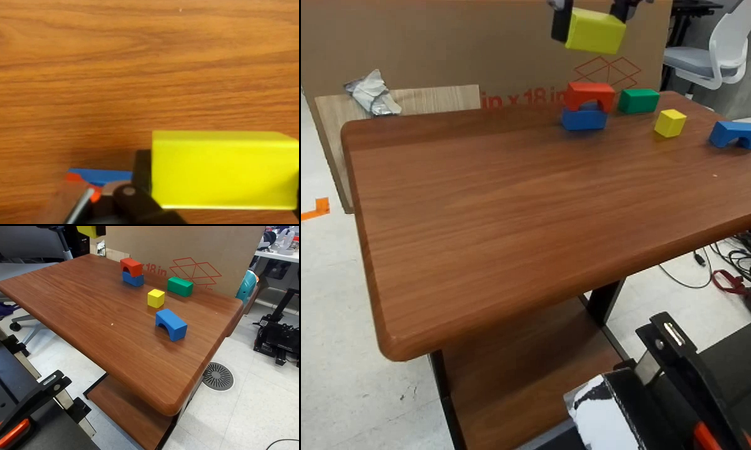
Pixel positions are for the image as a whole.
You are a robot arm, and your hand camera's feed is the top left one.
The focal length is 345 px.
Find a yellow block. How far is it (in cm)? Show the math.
Position in the image: (226, 170)
Edge pixels: (225, 208), (226, 130)
Apparent size = √((226 - 225)² + (208 - 130)²) = 78 px
Physical size ≈ 3.4 cm
Distance from the camera = focal length · physical size / apparent size = 345 · 3.4 / 78 = 15.0 cm
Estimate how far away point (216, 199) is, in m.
0.15
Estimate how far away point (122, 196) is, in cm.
11.8
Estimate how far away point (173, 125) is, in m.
0.29
